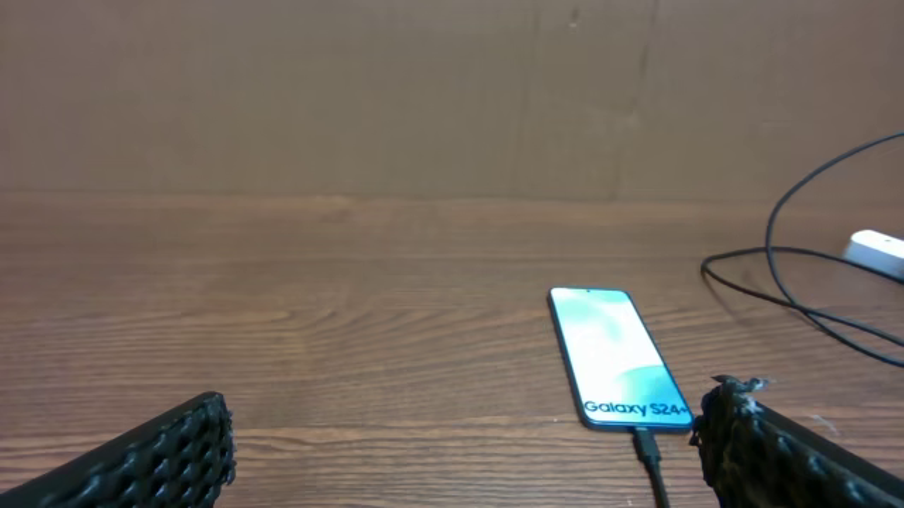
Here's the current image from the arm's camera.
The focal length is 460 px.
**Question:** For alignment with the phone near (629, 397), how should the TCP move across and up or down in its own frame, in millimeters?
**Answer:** right by 124 mm, then down by 158 mm

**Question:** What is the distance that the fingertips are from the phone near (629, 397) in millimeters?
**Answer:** 265 mm

